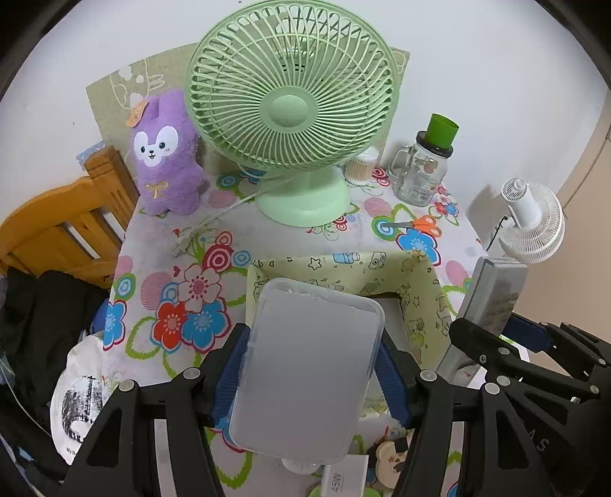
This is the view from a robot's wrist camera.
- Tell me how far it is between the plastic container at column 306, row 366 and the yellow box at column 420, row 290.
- ~20.2 centimeters
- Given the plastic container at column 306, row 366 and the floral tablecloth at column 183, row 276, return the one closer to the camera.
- The plastic container
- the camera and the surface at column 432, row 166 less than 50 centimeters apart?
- Yes
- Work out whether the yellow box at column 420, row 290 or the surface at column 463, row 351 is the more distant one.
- The yellow box at column 420, row 290
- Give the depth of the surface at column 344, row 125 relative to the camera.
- ~19.1 centimeters
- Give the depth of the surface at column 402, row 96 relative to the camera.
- ~34.9 centimeters
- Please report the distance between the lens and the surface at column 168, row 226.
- ~36.4 centimeters
